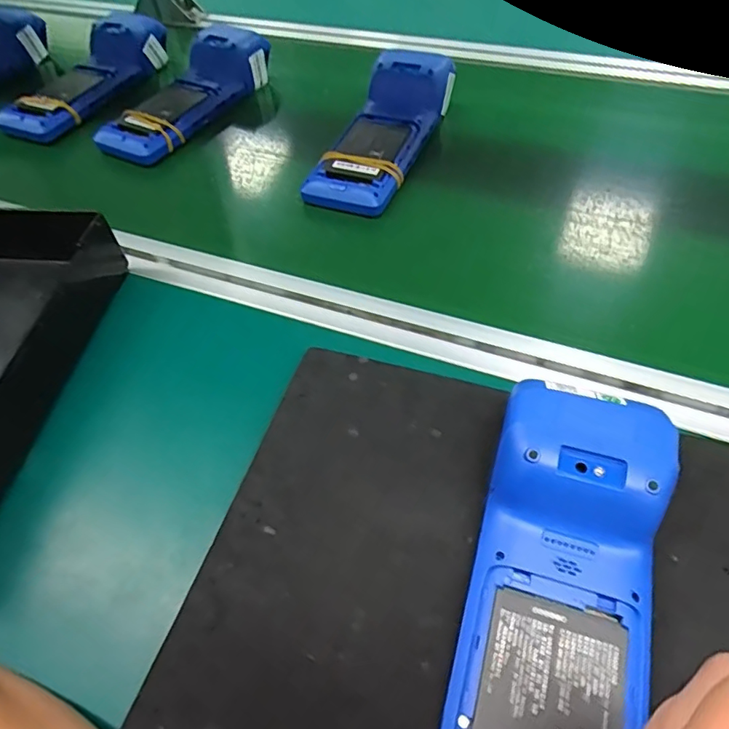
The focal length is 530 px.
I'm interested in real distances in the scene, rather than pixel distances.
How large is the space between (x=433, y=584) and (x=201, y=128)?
537mm

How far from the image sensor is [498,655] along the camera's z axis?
0.230m

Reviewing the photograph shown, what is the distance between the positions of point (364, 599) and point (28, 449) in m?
0.238

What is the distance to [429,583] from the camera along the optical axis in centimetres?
26.6

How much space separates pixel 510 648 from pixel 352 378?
0.177 metres

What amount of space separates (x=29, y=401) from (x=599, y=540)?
1.143ft

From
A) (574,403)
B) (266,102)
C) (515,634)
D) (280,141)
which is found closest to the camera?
(515,634)

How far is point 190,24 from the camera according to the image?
73.8cm

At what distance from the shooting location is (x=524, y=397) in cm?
27.3

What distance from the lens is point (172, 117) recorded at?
0.571 m

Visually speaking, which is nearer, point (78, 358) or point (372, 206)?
point (78, 358)

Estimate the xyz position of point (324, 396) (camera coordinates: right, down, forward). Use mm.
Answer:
(-26, 20, 340)

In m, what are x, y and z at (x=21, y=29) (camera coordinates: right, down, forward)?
(-0.471, -0.460, 0.723)

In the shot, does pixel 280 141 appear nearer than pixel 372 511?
No

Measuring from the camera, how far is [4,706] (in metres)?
0.207

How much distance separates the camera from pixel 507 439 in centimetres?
26.7

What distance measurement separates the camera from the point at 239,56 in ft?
1.974

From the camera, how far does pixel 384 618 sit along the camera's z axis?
0.259 meters

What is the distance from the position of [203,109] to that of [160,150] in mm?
74

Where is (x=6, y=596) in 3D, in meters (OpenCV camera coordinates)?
(-0.200, 0.130, 0.295)

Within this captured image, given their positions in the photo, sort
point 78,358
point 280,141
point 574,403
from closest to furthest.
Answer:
point 574,403
point 78,358
point 280,141

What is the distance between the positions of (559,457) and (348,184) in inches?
12.78

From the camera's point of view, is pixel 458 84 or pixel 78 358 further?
pixel 458 84
